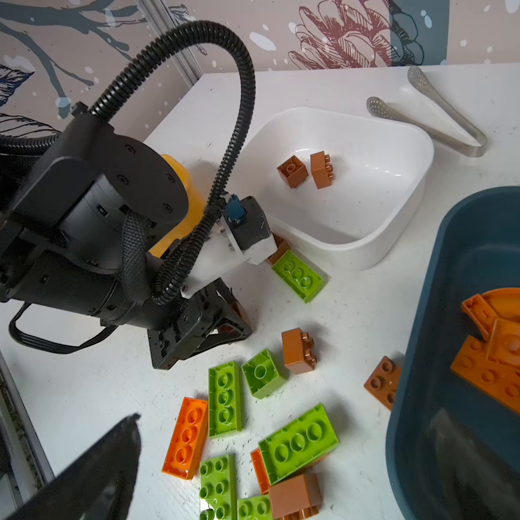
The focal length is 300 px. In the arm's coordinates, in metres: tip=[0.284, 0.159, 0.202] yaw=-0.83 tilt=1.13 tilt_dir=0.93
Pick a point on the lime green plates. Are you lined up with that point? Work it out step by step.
Lime green plates: at (297, 443)
Spot straight below the gripper: (373, 465)
Offset right in the image ≈ -0.057 m
Offset up in the image ≈ 0.015 m
Image right, in the arm's axes = (cos(yaw), sin(yaw)) = (cos(-0.83), sin(-0.83)) = (0.675, -0.738)
Image up, in the arm's axes = (-sin(yaw), cos(yaw)) = (0.738, 0.675)
Move = offset right × image right + offset up × image up = -0.057 × (0.675, -0.738) + 0.015 × (0.738, 0.675) = (-0.027, 0.052) m
New position = tip + move = (0.284, 0.159) + (-0.027, 0.052) = (0.257, 0.211) m
Distance to move = √((-0.027)² + 0.052²) = 0.059 m
Lined up (within 0.02 m)? 0.059 ≥ 0.02, so no
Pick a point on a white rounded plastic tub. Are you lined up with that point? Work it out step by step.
White rounded plastic tub: at (371, 248)
Spot straight below the gripper: (373, 465)
Offset right in the image ≈ 0.034 m
Offset up in the image ≈ 0.157 m
Image right, in the arm's axes = (cos(yaw), sin(yaw)) = (cos(-0.83), sin(-0.83)) = (0.675, -0.738)
Image up, in the arm's axes = (-sin(yaw), cos(yaw)) = (0.738, 0.675)
Move = offset right × image right + offset up × image up = 0.034 × (0.675, -0.738) + 0.157 × (0.738, 0.675) = (0.139, 0.081) m
New position = tip + move = (0.284, 0.159) + (0.139, 0.081) = (0.423, 0.240) m
Distance to move = √(0.139² + 0.081²) = 0.161 m
Lined up (within 0.02 m)? 0.161 ≥ 0.02, so no
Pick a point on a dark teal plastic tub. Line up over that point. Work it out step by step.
Dark teal plastic tub: at (509, 230)
Spot straight below the gripper: (373, 465)
Offset right in the image ≈ 0.152 m
Offset up in the image ≈ 0.159 m
Image right, in the arm's axes = (cos(yaw), sin(yaw)) = (cos(-0.83), sin(-0.83)) = (0.675, -0.738)
Image up, in the arm's axes = (-sin(yaw), cos(yaw)) = (0.738, 0.675)
Move = offset right × image right + offset up × image up = 0.152 × (0.675, -0.738) + 0.159 × (0.738, 0.675) = (0.220, -0.005) m
New position = tip + move = (0.284, 0.159) + (0.220, -0.005) = (0.504, 0.154) m
Distance to move = √(0.220² + (-0.005)²) = 0.220 m
Lined up to begin with (within 0.02 m)? 0.220 ≥ 0.02, so no
